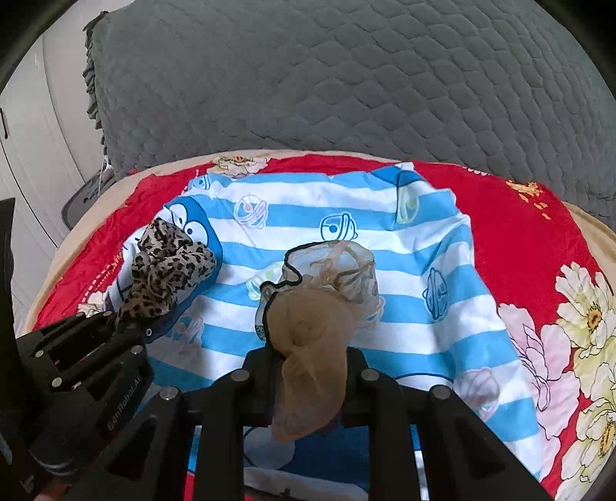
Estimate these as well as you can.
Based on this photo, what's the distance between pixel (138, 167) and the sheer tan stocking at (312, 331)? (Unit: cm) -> 67.0 cm
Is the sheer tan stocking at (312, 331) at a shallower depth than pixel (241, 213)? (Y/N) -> Y
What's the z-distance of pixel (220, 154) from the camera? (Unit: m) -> 0.409 m
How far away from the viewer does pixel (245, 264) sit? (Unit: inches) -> 8.5 in
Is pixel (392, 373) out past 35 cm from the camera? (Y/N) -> N
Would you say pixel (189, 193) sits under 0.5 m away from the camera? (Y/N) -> Y
